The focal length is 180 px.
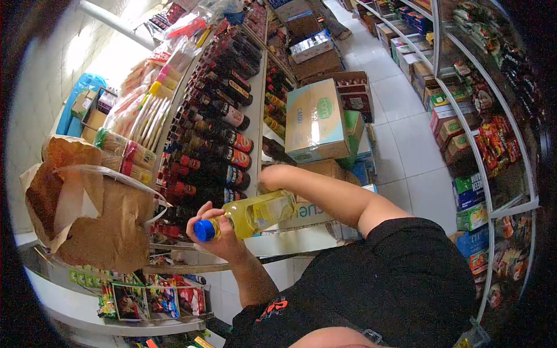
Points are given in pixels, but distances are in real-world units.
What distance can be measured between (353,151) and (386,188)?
2.567 ft

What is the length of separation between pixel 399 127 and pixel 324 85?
0.95 meters

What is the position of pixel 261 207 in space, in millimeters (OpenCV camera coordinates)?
(-36, 82, 340)

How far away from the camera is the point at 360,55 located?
66.39 inches

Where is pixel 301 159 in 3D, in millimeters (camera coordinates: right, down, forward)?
(93, -25, 753)

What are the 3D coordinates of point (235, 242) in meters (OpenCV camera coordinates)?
(-0.073, 0.128, 0.269)

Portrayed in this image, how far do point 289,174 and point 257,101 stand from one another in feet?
1.84

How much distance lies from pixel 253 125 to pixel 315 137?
0.28 metres

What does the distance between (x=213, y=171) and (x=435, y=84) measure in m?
1.51

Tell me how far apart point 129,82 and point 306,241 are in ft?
2.91

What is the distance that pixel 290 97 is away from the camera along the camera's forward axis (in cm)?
83.7

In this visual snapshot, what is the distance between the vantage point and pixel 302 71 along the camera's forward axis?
4.219ft

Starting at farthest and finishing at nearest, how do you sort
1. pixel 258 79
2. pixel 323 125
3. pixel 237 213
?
pixel 258 79
pixel 323 125
pixel 237 213

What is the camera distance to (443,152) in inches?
33.67

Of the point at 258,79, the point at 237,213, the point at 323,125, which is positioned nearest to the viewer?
the point at 237,213

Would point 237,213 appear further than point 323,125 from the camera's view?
No

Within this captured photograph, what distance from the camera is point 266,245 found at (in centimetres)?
45.9

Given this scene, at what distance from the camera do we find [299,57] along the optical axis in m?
1.22

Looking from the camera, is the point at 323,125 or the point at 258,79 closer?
the point at 323,125

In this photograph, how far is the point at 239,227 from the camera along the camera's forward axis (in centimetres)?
30.2

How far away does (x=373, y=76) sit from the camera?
148.4 cm

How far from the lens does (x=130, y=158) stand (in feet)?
0.85

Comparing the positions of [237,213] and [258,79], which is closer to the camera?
[237,213]
